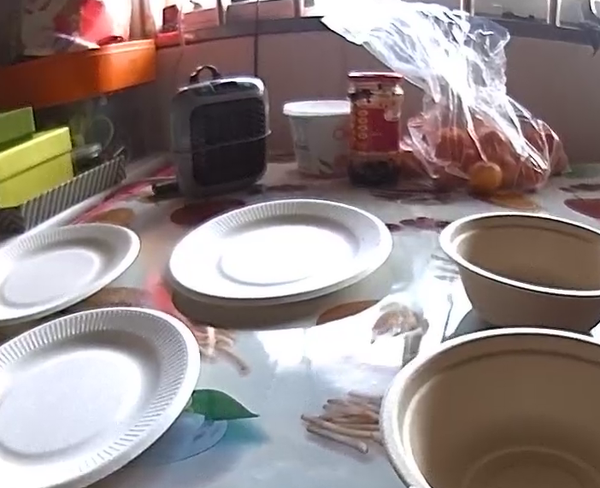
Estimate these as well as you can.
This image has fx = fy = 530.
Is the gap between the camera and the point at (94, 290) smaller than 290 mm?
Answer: No
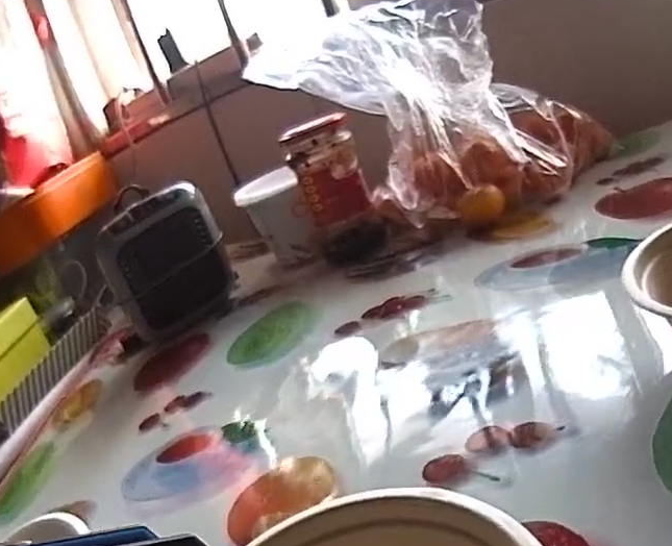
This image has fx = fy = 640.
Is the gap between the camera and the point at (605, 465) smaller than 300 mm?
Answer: Yes
